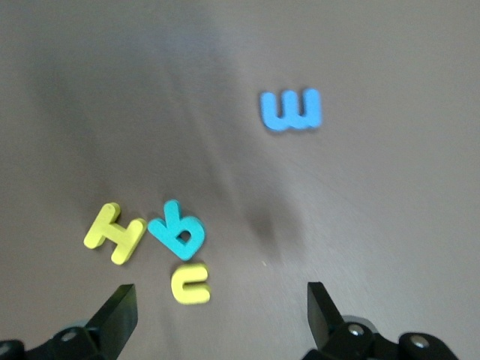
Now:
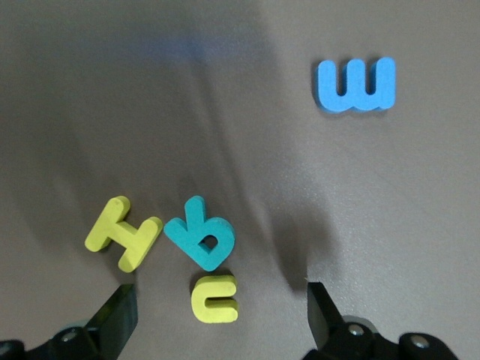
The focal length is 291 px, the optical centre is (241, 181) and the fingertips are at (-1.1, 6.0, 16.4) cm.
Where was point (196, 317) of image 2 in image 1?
[176, 299]
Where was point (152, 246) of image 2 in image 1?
[139, 241]
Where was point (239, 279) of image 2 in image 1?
[209, 265]
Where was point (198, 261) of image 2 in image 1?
[176, 252]
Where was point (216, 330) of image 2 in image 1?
[192, 310]
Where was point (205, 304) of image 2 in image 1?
[183, 288]
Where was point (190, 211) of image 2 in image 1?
[168, 212]
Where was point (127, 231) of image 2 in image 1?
[118, 230]
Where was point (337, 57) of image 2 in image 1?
[276, 89]
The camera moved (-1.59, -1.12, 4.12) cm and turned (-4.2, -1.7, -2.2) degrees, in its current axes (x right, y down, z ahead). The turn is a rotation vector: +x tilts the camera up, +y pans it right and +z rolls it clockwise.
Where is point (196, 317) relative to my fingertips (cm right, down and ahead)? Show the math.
Match in image 1: (176, 299)
Lens distortion: small
Without the rotation = (176, 299) rotated by (4.2, 1.7, 2.2) degrees = (183, 272)
Disparity in y = 272 - 317 = -45 px
Pixels from centre = 272 - 181 = 91 px
Depth = (focal length · move down - pixels from centre · move ahead) / disparity = (291 · (-1.12) - 91 · 4.12) / (-45) = (-325.92 - 374.92) / (-45) = -700.84 / (-45) = 15.6 cm
Right of the camera = (x - centre x) · depth / focal length = (196 - 241) · 15.6 / 291 = -2.4 cm
Down from the camera = (y - centre y) · depth / focal length = (317 - 181) · 15.6 / 291 = 7.3 cm
From the fingertips = (right, down, depth) - fingertips = (-2.4, 7.3, 15.6) - (-1.1, 6.0, 16.4) = (-1.3, 1.3, -0.8) cm
Is that point where the fingertips would close? maybe
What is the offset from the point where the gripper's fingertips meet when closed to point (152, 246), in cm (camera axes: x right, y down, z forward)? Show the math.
Match in image 1: (139, 241)
Lens distortion: small
Without the rotation = (139, 241) rotated by (4.2, 1.7, 2.2) degrees = (148, 215)
Disparity in y = 215 - 246 = -31 px
Pixels from centre = 215 - 181 = 34 px
Depth = (focal length · move down - pixels from centre · move ahead) / disparity = (291 · (-1.12) - 34 · 4.12) / (-31) = (-325.92 - 140.08) / (-31) = -466 / (-31) = 15.0 cm
Right of the camera = (x - centre x) · depth / focal length = (152 - 241) · 15.0 / 291 = -4.6 cm
Down from the camera = (y - centre y) · depth / focal length = (246 - 181) · 15.0 / 291 = 3.4 cm
From the fingertips = (right, down, depth) - fingertips = (-4.6, 3.4, 15.0) - (-1.1, 6.0, 16.4) = (-3.5, -2.6, -1.4) cm
Is that point where the fingertips would close? no
